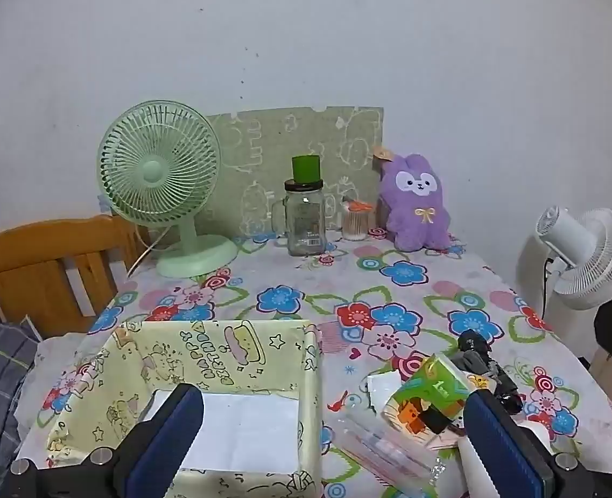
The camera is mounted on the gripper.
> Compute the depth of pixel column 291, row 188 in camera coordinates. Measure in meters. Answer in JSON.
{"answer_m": 0.596}
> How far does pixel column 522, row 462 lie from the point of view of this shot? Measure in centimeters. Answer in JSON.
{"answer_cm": 5.4}
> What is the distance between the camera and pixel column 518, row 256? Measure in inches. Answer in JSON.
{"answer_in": 32.4}
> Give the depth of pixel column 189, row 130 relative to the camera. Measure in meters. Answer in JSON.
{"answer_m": 0.470}
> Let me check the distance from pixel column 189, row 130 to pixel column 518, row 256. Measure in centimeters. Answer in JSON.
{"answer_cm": 89.0}
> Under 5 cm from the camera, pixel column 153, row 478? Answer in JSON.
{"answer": false}
